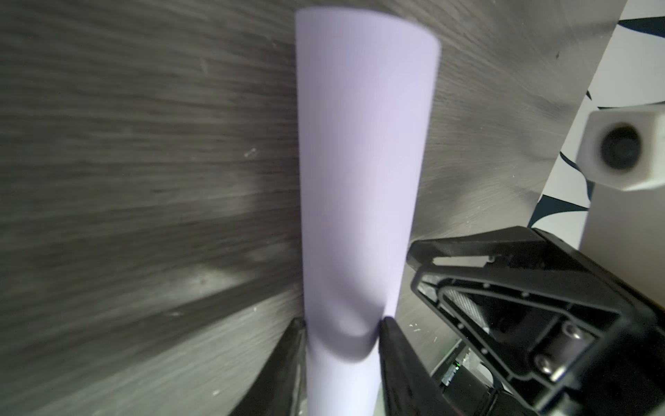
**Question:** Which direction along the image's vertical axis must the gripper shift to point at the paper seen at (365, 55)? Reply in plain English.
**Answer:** To line up on the paper seen at (365, 55), the camera view shows the gripper should go up.

